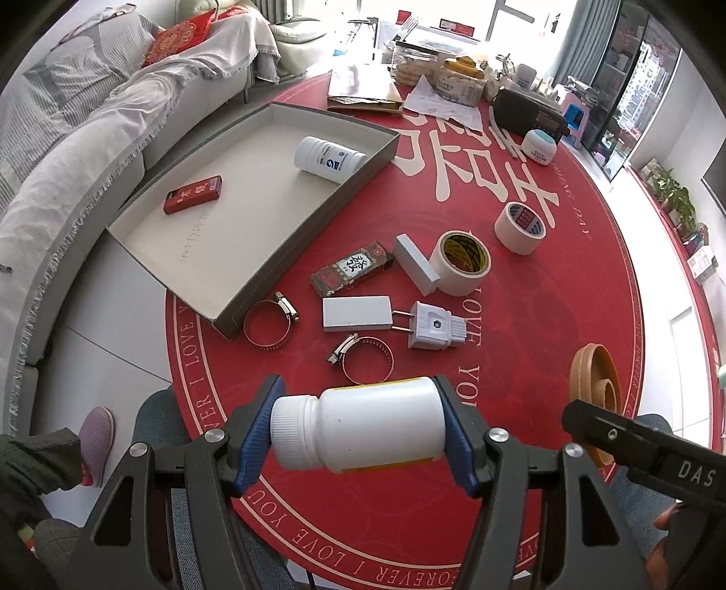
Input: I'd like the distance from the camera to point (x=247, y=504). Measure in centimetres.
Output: 14.4 centimetres
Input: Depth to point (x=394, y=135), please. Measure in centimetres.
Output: 28.5 centimetres
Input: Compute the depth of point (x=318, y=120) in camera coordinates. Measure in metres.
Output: 0.313 metres
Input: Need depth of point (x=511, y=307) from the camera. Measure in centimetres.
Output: 22.7 centimetres
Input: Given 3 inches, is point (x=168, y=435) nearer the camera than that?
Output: no
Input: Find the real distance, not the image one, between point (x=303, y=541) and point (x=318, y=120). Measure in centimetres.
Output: 44.8 centimetres
